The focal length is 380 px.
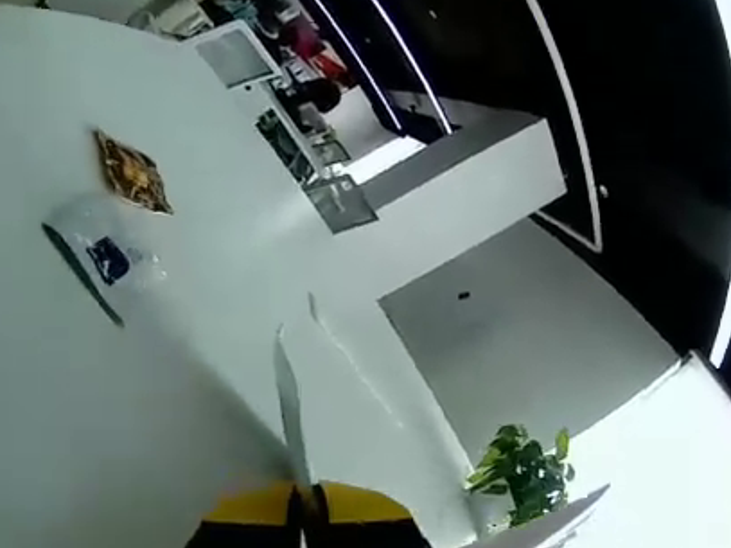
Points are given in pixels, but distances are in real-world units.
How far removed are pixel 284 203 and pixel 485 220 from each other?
2.657 meters

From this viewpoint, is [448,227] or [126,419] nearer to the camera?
[126,419]

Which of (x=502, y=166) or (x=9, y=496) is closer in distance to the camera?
(x=9, y=496)

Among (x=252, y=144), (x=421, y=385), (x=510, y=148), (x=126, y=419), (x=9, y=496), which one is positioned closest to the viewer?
(x=9, y=496)

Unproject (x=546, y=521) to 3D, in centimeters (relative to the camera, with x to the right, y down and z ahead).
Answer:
(12.5, 15.2, 18.5)

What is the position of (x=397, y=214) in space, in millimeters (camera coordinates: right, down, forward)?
(251, -450, 2857)

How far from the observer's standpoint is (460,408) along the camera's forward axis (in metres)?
2.747

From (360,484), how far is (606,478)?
2.593 meters

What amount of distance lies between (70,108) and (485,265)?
384.3 cm

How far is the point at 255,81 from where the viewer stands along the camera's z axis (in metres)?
1.563

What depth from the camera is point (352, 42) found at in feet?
16.645

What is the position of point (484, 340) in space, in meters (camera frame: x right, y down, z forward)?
(1.029, 0.545, 3.108)

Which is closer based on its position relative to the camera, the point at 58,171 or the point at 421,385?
the point at 58,171

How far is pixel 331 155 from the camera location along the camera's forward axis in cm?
365.8

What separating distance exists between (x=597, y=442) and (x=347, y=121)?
5.535 metres

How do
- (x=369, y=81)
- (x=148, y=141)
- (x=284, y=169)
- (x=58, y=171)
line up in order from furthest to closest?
(x=369, y=81), (x=284, y=169), (x=148, y=141), (x=58, y=171)

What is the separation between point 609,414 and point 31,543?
9.703 feet

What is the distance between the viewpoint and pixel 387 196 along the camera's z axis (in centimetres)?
290.7

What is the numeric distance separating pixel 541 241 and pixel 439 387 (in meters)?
1.907

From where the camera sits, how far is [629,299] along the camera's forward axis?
8.937 ft

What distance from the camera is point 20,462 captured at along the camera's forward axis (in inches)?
2.54

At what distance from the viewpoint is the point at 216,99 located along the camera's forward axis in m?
0.604

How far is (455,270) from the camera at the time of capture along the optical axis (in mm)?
3849
